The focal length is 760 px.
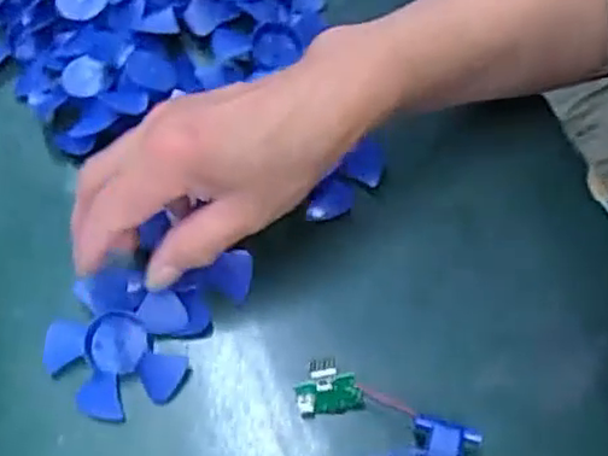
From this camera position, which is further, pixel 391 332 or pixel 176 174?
pixel 391 332

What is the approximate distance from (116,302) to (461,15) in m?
0.224

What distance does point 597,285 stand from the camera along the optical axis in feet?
1.313

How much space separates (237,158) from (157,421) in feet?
0.464

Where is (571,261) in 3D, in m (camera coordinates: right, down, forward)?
(0.140, 0.017, 0.409)

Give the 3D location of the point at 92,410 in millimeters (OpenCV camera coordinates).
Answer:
(-105, 91, 376)

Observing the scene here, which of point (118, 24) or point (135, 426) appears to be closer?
point (135, 426)

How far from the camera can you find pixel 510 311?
1.327 ft

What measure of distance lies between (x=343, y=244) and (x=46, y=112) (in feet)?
0.624

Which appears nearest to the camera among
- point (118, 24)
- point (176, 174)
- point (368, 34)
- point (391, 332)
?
point (176, 174)

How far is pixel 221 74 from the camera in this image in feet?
1.475

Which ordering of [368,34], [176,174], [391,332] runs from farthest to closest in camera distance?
[391,332], [368,34], [176,174]

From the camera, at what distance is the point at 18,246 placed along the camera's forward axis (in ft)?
1.364

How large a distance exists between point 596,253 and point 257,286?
0.178m

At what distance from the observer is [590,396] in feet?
1.243

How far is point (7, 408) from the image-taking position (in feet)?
1.218

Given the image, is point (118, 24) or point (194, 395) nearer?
point (194, 395)

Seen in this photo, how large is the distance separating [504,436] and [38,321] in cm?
24.4

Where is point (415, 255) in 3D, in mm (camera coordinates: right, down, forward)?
(60, 15, 419)

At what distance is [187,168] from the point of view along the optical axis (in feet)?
1.065

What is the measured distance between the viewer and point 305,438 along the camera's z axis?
0.376 m

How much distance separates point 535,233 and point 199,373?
193mm

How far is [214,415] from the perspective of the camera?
0.381 m
